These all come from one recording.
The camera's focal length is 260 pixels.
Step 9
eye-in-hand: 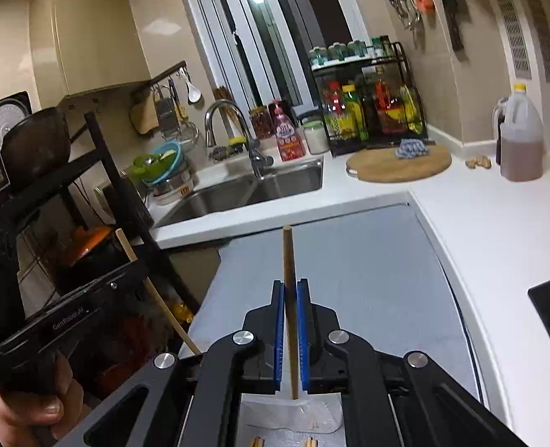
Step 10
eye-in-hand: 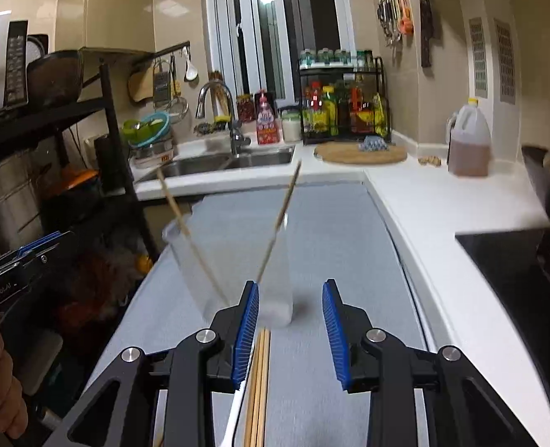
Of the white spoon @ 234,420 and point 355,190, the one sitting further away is point 355,190.
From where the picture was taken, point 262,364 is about 28.0 centimetres away.
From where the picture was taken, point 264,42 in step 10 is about 112.2 centimetres away.
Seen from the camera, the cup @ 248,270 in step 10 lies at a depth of 30.5 centimetres.
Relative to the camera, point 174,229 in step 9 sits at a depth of 85.4 centimetres.
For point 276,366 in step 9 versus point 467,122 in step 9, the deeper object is point 467,122 in step 9.
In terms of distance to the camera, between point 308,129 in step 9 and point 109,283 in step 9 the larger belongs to point 308,129 in step 9.
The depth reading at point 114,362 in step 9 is 61.8 centimetres.
